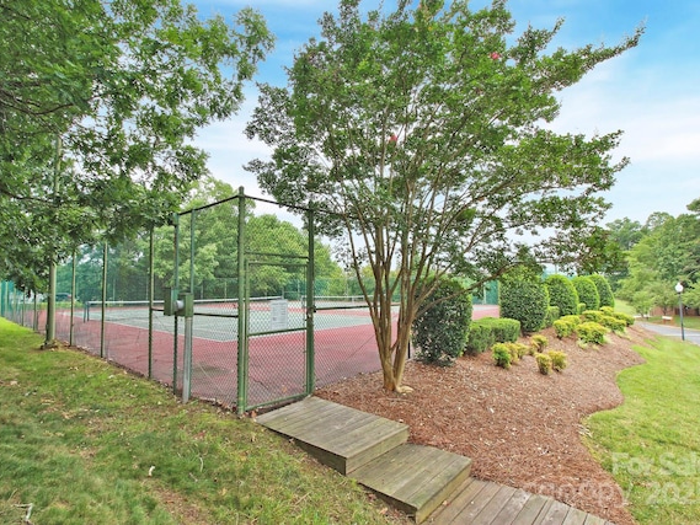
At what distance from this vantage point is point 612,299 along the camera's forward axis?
16005 millimetres

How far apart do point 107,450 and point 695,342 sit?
22176 mm

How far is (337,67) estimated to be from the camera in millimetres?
3585

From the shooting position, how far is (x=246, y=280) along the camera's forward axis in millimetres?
3643

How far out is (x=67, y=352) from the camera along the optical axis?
6.61 meters

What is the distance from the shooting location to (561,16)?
364 cm

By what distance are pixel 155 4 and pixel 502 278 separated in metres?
4.83

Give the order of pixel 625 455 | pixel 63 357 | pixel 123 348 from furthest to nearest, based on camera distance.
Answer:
pixel 123 348
pixel 63 357
pixel 625 455

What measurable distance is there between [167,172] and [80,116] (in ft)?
2.78

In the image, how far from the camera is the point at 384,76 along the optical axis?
11.5 feet

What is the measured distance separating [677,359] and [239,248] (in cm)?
1271

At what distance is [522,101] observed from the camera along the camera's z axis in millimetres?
3348

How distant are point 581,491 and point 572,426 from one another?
163cm

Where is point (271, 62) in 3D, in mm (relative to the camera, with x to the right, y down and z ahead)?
(-960, -2436, 4410)

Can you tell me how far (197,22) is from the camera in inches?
170

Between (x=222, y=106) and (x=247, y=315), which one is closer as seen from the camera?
(x=247, y=315)

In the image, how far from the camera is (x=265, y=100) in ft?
14.7

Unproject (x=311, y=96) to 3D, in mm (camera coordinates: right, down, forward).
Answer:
(-405, -1749, 3829)

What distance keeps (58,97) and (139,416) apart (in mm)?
2815

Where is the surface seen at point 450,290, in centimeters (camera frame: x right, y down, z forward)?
(152, 43, 550)

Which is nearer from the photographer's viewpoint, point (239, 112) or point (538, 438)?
point (538, 438)

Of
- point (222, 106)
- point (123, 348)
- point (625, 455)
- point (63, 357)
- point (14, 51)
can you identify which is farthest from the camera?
point (123, 348)

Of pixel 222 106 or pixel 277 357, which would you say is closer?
pixel 222 106
